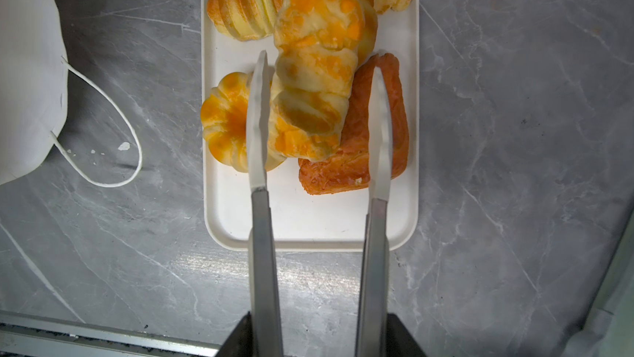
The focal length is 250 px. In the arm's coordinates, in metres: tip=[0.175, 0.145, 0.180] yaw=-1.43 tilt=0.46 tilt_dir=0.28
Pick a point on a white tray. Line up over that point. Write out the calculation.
White tray: at (312, 220)
Going straight down, the gripper lands at: (326, 234)
Gap right in the picture ≈ -0.014 m
Gap up in the picture ≈ 0.014 m
Picture right, in the arm's axes = (cos(yaw), sin(yaw)) = (cos(-1.43), sin(-1.43)) = (0.140, -0.990)
Picture up, in the arm's axes = (-sin(yaw), cos(yaw)) = (0.990, 0.140)
Move = gap right × picture right + gap up × picture up = -0.014 × (0.140, -0.990) + 0.014 × (0.990, 0.140) = (0.012, 0.016) m
Target = tip + move = (0.175, 0.145) + (0.012, 0.016) = (0.187, 0.161) m
Length of the move = √(0.012² + 0.016²) = 0.02000 m
Lined up to begin with (within 0.02 m)? 0.02000 ≥ 0.02, so no
